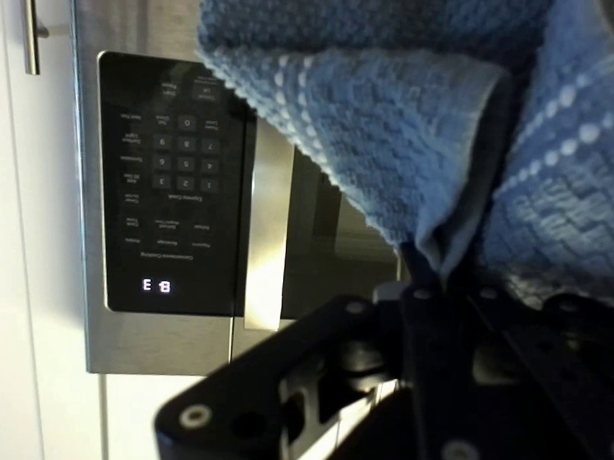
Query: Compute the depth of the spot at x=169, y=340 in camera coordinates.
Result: 542 mm
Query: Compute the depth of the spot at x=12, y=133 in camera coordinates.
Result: 519 mm
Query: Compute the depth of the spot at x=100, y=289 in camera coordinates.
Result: 519 mm
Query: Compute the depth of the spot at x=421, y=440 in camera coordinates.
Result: 70 mm
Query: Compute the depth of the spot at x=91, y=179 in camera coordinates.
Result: 479 mm
